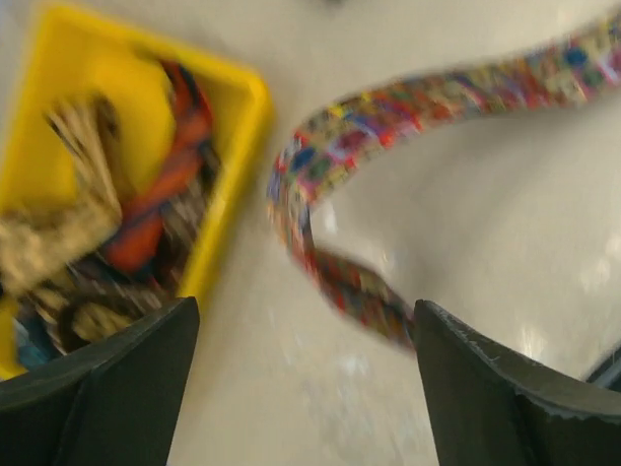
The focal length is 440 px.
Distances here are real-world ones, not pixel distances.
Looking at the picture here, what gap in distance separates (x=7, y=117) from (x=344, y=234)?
42.0 cm

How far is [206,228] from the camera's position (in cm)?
37.3

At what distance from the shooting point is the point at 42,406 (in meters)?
0.068

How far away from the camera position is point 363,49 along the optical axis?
38.5 centimetres

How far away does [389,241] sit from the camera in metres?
0.391

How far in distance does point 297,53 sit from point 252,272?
0.692 ft

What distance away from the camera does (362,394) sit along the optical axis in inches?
16.10

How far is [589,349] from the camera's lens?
0.348 meters

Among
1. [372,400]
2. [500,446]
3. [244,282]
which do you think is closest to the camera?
[500,446]

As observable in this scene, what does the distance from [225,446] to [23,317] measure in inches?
9.80

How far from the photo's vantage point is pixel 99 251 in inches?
15.97

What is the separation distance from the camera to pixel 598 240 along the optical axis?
1.114ft

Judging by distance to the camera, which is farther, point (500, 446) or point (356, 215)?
point (356, 215)

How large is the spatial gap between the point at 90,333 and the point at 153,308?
0.235 feet

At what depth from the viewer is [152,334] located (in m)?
0.111

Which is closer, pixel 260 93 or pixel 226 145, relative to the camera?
pixel 260 93

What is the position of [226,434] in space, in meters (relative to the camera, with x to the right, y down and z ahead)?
(-0.087, 0.209, 0.457)

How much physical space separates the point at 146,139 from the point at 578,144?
39.9 cm

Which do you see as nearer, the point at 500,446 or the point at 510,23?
the point at 500,446

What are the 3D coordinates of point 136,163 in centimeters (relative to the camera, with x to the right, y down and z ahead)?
(-18.1, -7.2, 46.1)

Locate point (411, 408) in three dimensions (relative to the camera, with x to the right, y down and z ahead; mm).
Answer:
(93, 161, 396)

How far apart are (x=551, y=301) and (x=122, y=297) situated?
15.07 inches

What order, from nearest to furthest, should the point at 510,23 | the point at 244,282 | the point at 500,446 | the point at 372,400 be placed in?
the point at 500,446 < the point at 510,23 < the point at 372,400 < the point at 244,282
